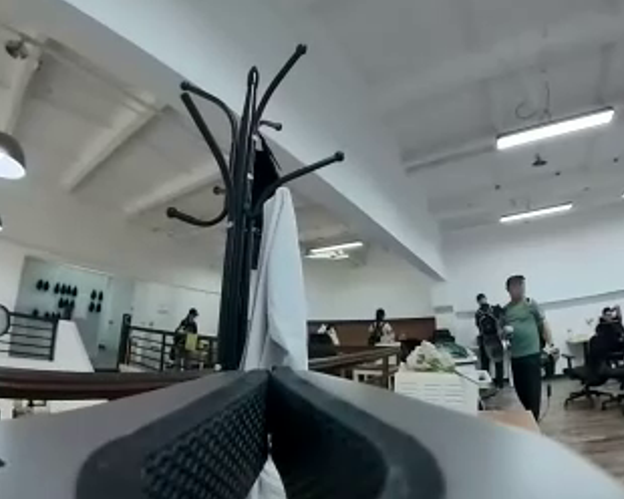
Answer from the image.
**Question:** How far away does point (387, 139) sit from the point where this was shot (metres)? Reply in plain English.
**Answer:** Point (387, 139) appears at a camera distance of 3.67 metres.

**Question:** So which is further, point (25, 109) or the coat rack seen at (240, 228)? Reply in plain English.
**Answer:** Of point (25, 109) and the coat rack seen at (240, 228), the camera is farther from point (25, 109).

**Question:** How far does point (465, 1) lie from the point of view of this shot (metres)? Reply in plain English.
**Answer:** The depth at point (465, 1) is 2.07 metres.

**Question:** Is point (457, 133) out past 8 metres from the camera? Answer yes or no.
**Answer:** no

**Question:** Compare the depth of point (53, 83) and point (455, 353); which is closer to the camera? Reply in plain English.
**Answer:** Between point (53, 83) and point (455, 353), the one closer to the camera is point (455, 353).

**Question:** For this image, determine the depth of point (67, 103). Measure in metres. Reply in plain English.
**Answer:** Point (67, 103) sits 2.85 metres from the camera.

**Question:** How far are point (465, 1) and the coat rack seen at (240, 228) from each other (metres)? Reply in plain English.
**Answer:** Measured in 3D, the distance from point (465, 1) to the coat rack seen at (240, 228) is 3.03 metres.

